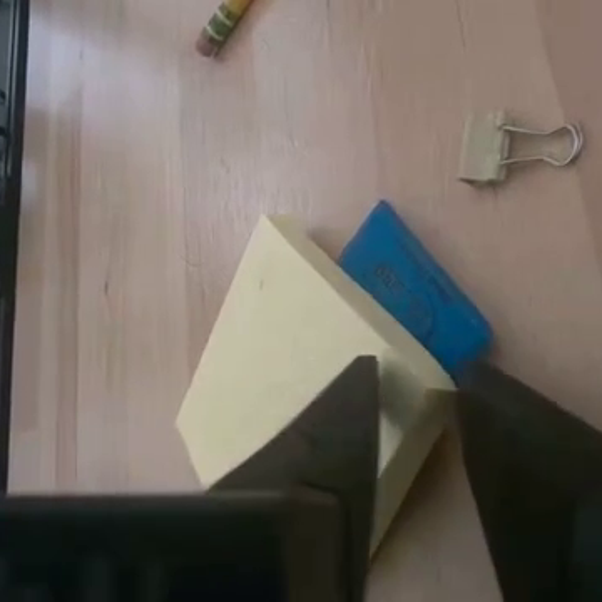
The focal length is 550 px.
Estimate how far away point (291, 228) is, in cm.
14.5
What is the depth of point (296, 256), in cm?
13.2
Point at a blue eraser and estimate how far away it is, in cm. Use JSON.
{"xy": [412, 288], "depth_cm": 12.2}
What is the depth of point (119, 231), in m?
0.237
